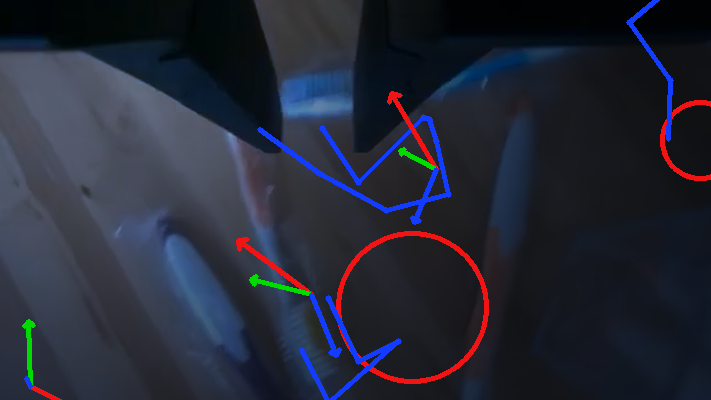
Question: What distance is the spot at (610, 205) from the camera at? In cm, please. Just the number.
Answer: 17.2

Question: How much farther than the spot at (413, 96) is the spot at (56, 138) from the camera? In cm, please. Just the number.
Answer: 11.7

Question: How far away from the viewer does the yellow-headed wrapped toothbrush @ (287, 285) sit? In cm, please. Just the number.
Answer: 17.3

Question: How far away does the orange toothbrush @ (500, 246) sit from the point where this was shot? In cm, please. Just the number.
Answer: 17.1

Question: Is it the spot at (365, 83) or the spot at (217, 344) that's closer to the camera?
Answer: spot at (365, 83)

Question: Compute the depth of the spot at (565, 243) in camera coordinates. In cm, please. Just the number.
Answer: 17.0

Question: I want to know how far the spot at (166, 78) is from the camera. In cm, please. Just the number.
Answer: 6.6

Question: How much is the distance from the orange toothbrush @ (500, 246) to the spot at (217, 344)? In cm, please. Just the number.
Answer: 12.4

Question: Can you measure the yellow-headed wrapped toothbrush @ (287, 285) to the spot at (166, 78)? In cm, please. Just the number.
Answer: 12.1

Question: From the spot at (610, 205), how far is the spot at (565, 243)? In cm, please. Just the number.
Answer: 2.5

